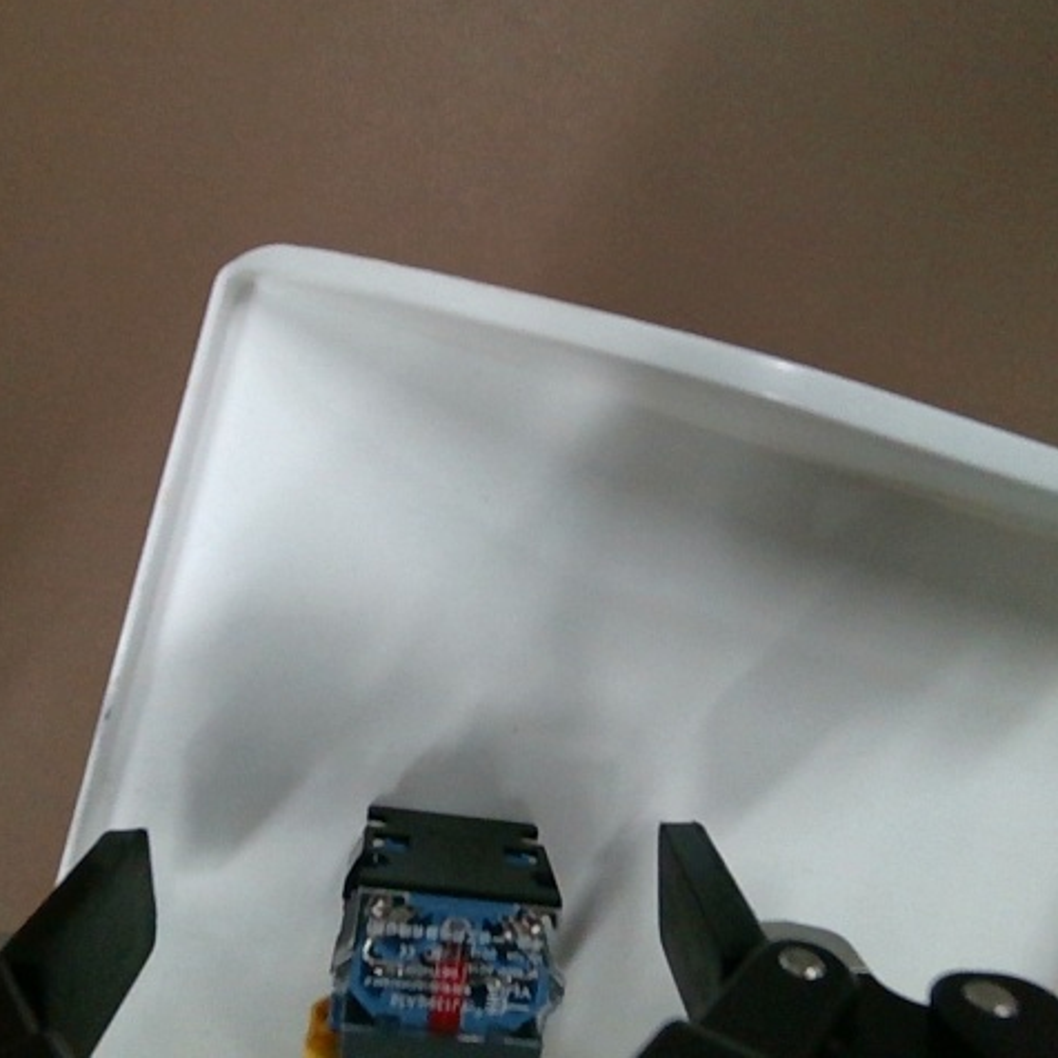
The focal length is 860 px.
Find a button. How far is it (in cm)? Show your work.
Pixel: (447, 936)
Edges: (341, 928), (551, 954)
Size in pixels = √((551 − 341)² + (954 − 928)²) = 212 px
True size ≈ 3.8 cm
Depth = focal length × true size ÷ size in pixels = 860 × 3.8 ÷ 212 = 15.4 cm
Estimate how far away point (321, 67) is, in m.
0.335
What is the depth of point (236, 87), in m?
0.334
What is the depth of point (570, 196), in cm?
34.9
